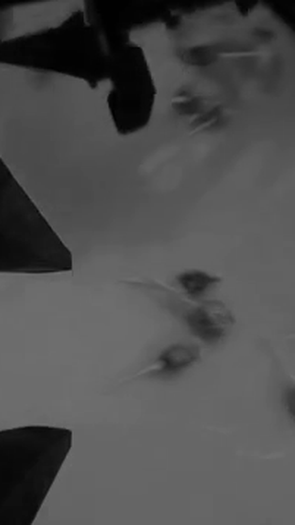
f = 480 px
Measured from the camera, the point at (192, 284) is 41 cm away.
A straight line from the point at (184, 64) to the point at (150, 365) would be 35 cm long.
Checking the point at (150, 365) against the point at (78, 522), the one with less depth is the point at (78, 522).
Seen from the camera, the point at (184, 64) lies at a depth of 55 cm.
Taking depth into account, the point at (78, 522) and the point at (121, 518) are 3 cm apart.
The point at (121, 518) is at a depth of 30 cm.
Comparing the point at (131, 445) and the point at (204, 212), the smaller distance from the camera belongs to the point at (131, 445).
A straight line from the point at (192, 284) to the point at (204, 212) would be 8 cm long.
